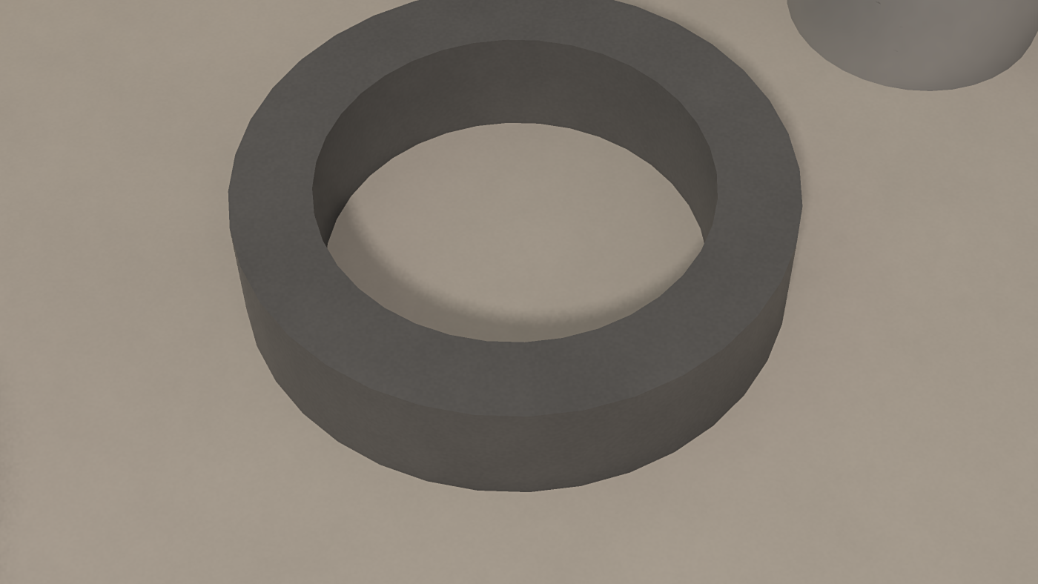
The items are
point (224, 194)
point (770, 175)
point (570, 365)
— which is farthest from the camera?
point (224, 194)

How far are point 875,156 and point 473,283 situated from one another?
89mm

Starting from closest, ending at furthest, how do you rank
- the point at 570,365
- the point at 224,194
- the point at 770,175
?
the point at 570,365
the point at 770,175
the point at 224,194

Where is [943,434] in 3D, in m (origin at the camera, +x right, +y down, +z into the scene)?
(0.078, 0.026, 0.323)

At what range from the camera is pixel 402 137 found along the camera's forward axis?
365mm

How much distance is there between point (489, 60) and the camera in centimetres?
35.8

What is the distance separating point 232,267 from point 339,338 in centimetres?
5.0

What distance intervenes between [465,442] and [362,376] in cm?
2.1

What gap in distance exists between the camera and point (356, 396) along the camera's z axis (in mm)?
306

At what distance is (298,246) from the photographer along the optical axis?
12.63 inches

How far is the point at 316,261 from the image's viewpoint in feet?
1.045

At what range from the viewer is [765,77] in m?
0.381

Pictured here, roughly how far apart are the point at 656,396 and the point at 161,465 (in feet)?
0.300

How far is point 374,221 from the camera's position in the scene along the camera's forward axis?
35.6cm

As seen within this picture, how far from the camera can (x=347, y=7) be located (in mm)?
396

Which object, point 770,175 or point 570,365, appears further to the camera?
point 770,175

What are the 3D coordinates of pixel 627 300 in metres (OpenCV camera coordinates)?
(0.021, 0.002, 0.343)

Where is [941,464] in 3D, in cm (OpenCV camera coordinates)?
(7.6, 3.1, 31.9)

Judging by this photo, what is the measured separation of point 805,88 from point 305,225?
11.9cm

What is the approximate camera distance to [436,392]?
300 mm
